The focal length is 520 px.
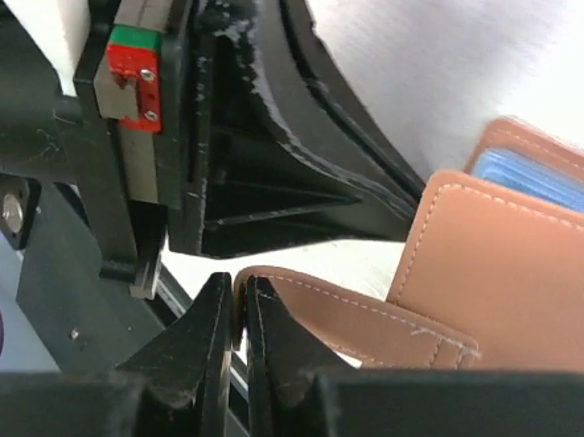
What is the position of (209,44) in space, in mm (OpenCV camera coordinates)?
(-14, -29, 85)

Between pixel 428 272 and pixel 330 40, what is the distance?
101mm

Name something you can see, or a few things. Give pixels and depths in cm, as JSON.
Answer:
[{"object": "card holder", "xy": [545, 289], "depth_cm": 13.4}]

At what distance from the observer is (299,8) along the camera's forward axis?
0.124m

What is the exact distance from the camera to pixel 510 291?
0.448 feet

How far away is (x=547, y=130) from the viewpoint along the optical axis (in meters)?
0.160

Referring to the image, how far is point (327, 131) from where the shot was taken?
131mm

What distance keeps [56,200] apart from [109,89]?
11.92 inches

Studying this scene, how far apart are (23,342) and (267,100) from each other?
0.417 m

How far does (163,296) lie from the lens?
0.984 feet

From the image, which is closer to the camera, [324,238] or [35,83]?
[35,83]

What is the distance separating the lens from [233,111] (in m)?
0.115

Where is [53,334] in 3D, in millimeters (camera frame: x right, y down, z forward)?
(-183, 89, 384)

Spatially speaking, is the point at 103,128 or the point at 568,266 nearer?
the point at 103,128

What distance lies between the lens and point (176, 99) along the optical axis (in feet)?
0.278

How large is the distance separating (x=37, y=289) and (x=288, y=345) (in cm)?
35.7

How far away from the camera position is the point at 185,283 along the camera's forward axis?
0.916 ft
